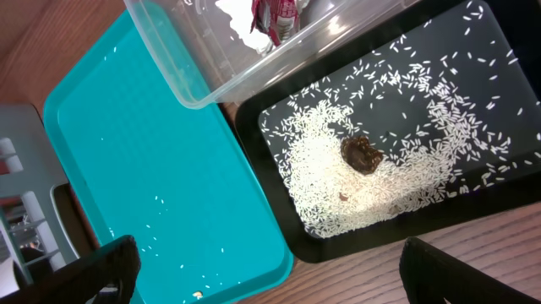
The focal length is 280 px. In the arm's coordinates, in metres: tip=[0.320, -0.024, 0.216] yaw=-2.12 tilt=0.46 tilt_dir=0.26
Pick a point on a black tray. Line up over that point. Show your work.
Black tray: pixel (517, 15)
Spot straight below the gripper: (337, 161)
Offset right in the picture ≈ 0.145 m
Offset up in the picture ≈ 0.133 m
Picture right, in the arm's axes = (cos(yaw), sin(yaw)) = (cos(-2.12), sin(-2.12)) = (-0.522, -0.853)
Picture up, in the arm's axes = (-sin(yaw), cos(yaw)) = (0.853, -0.522)
Move = offset right × picture right + offset up × picture up = 0.145 × (-0.522, -0.853) + 0.133 × (0.853, -0.522) = (0.038, -0.193) m
Goal = tip + move = (0.320, -0.024) + (0.038, -0.193) = (0.358, -0.217) m
Length of the move = √(0.038² + (-0.193)²) = 0.197 m
Already lined up (within 0.02 m)? 0.197 ≥ 0.02, so no
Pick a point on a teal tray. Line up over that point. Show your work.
Teal tray: pixel (149, 151)
Spot straight below the gripper: (337, 161)
Offset right in the picture ≈ -0.267 m
Offset up in the picture ≈ -0.001 m
Picture right, in the arm's axes = (cos(yaw), sin(yaw)) = (cos(-2.12), sin(-2.12)) = (-0.522, -0.853)
Picture up, in the arm's axes = (-sin(yaw), cos(yaw)) = (0.853, -0.522)
Move = offset right × picture right + offset up × picture up = -0.267 × (-0.522, -0.853) + (-0.001) × (0.853, -0.522) = (0.139, 0.228) m
Goal = tip + move = (0.320, -0.024) + (0.139, 0.228) = (0.459, 0.204) m
Length of the move = √(0.139² + 0.228²) = 0.267 m
Already lined up (within 0.02 m)? 0.267 ≥ 0.02, so no
